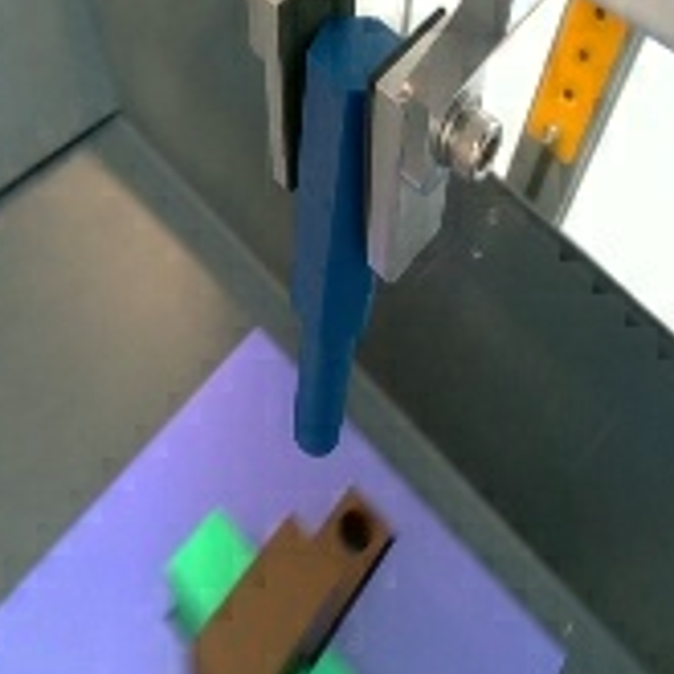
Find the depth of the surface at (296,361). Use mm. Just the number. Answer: 467
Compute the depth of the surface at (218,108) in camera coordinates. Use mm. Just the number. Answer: 476
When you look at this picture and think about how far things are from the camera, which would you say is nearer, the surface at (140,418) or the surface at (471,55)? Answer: surface at (471,55)
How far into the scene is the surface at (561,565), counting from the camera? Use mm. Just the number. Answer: 416
